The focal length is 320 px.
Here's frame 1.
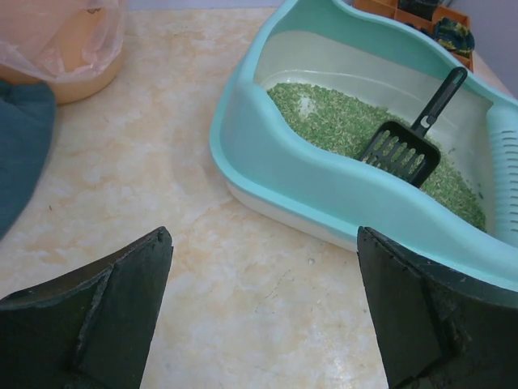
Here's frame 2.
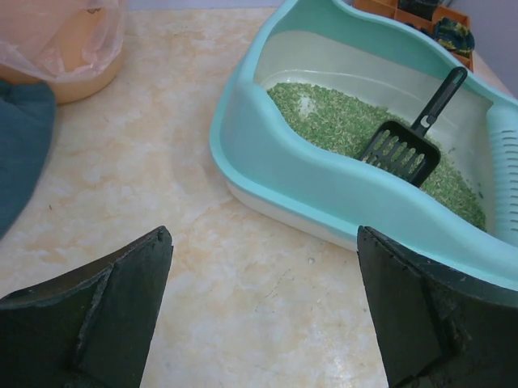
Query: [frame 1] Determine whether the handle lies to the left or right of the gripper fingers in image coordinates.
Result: right
